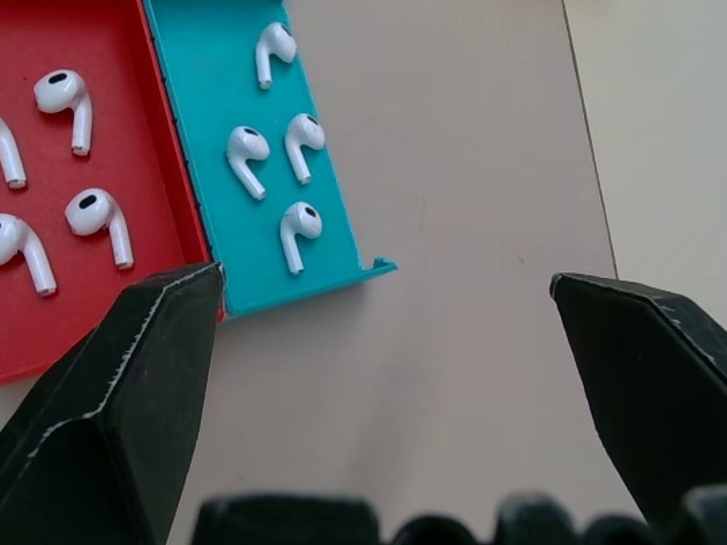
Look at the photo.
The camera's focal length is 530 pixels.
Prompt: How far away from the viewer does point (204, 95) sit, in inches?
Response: 8.5 inches from the camera.

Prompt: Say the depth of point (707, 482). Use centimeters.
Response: Approximately 6.7 centimeters.

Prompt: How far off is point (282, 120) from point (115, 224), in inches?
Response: Around 3.3 inches, point to point.

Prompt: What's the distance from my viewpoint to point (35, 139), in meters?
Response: It's about 0.183 meters away.

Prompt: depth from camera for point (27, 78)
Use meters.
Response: 0.186 meters.

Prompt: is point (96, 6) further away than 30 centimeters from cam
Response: No

